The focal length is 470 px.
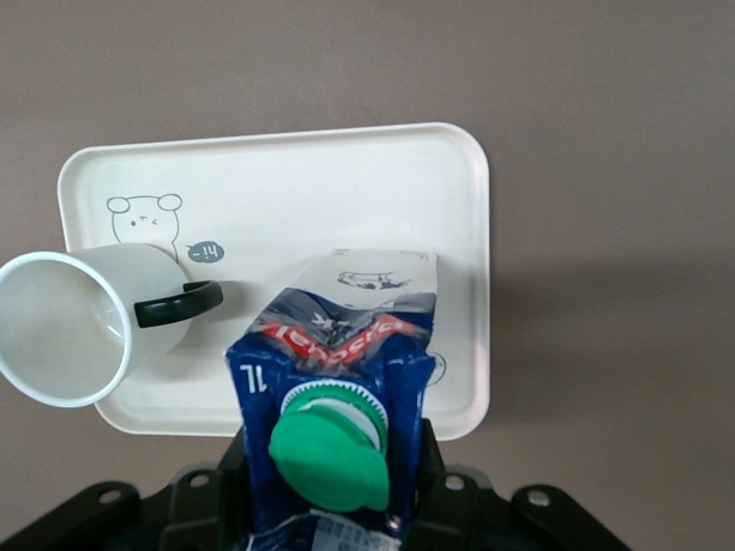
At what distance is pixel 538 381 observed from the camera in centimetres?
32.7

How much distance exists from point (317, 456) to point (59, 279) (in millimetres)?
276

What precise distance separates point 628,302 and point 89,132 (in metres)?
0.40

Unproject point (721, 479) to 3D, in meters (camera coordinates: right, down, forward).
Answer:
(0.248, 0.144, 0.321)

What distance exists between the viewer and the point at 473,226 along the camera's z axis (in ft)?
1.01

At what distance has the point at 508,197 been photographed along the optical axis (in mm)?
308

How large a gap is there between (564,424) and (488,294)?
0.11m

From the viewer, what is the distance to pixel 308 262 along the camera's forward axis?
33.3 centimetres

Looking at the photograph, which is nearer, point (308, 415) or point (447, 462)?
point (308, 415)

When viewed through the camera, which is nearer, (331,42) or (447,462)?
(331,42)

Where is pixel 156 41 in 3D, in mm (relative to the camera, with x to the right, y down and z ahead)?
(-148, -164, 323)

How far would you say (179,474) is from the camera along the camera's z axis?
121 mm

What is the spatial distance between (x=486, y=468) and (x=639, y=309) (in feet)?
0.52

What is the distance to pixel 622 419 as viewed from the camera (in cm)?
32.3

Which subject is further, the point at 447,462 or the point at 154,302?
the point at 447,462

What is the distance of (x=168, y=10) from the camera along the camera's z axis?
0.32 m

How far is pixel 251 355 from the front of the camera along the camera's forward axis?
0.443 feet
